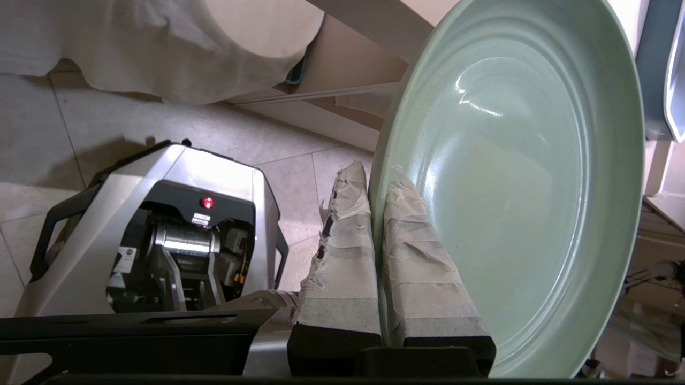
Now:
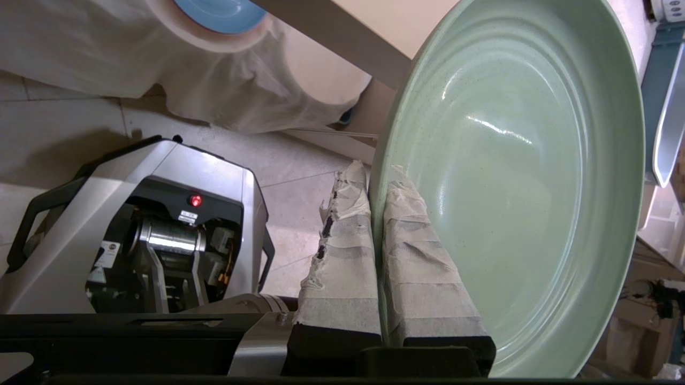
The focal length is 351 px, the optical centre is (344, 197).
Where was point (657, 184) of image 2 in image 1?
[673, 139]
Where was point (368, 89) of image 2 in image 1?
[319, 36]
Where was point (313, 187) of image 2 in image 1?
[288, 170]
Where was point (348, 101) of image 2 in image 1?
[293, 54]
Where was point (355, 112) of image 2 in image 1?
[305, 67]
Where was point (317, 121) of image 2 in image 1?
[261, 82]
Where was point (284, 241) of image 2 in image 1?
hidden
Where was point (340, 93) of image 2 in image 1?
[282, 45]
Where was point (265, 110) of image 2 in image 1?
[195, 69]
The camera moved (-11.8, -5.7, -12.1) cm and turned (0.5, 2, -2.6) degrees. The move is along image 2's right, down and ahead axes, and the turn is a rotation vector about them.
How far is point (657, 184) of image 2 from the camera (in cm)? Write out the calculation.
Match in image 1: (673, 139)
Lens distortion: small
Without the rotation = (673, 139) rotated by (-0.5, -2, 2.6) degrees = (652, 158)
Parallax in y = 158 - 184 = -26 px
Pixels from centre = 158 - 197 = -39 px
Depth = (focal length * move down - pixels from centre * move ahead) / parallax = (351 * (-5.7) - (-39) * (-12.1)) / (-26) = (-2000.7 - 471.9) / (-26) = -2472.6 / (-26) = 95.1 cm
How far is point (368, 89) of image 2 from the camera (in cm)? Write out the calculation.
Match in image 1: (319, 36)
Lens distortion: small
Without the rotation = (319, 36) rotated by (-0.5, -2, 2.6) degrees = (314, 38)
Parallax in x = 314 - 368 = -54 px
Pixels from centre = 314 - 344 = -30 px
Depth = (focal length * move right - pixels from centre * move ahead) / parallax = (351 * (-11.8) - (-30) * (-12.1)) / (-54) = (-4141.8 - 363) / (-54) = -4504.8 / (-54) = 83.4 cm
